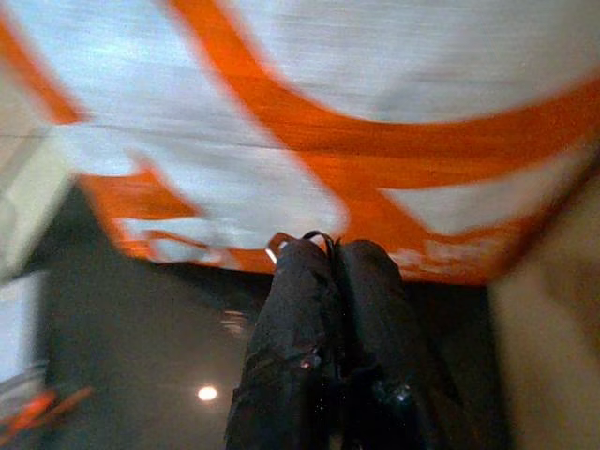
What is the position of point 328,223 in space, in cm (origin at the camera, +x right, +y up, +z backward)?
(1.3, -0.1, -16.6)

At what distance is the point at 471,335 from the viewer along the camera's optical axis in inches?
8.17

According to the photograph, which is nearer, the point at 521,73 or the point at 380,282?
the point at 380,282

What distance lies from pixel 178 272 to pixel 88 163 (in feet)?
0.335

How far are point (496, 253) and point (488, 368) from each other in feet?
0.223

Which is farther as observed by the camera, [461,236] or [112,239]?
[112,239]

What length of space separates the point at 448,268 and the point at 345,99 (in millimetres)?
114

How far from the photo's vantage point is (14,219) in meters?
0.292

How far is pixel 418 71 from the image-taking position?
0.323 ft

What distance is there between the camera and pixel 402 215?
0.154m

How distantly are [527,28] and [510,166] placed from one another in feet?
0.164

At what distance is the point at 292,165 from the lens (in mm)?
140

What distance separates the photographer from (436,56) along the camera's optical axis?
9.5cm

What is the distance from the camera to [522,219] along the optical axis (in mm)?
151

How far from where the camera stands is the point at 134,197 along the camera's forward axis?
0.184 metres

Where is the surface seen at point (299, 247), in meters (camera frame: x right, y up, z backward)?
(0.000, -0.006, -0.089)

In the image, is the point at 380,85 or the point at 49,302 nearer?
the point at 380,85
